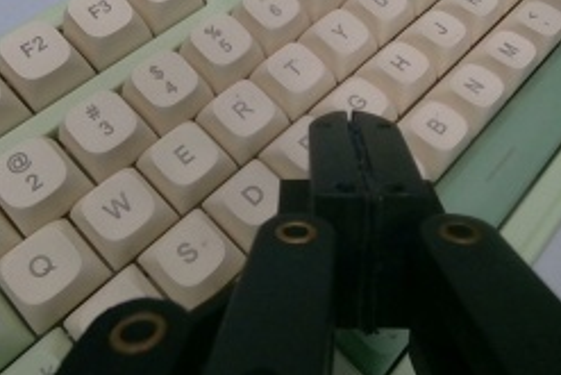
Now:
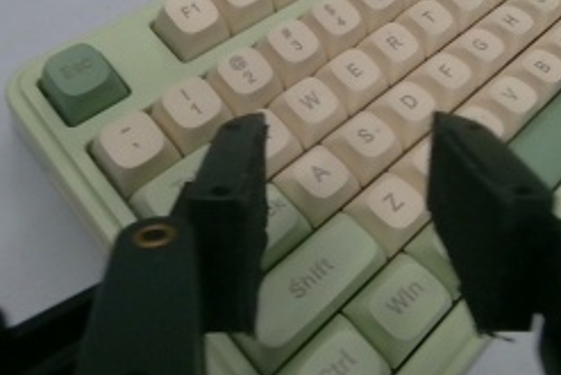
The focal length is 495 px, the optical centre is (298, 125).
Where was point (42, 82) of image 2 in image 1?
out of view
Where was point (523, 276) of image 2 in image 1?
on the gripper
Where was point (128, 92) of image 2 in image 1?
out of view
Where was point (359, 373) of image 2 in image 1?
out of view
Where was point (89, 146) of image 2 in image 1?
out of view
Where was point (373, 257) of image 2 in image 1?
out of view
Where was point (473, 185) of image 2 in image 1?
on the gripper
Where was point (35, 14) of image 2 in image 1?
out of view
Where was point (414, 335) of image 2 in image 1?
out of view
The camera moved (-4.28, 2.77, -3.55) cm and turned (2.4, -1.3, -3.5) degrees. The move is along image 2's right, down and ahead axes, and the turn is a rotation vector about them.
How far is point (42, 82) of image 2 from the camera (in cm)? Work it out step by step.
Same point in image 1: out of view, so can't triangulate
Depth ~ 14.0 cm
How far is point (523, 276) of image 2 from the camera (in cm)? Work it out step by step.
Same point in image 1: it moves with the camera, so can't triangulate
Depth ~ 7.1 cm
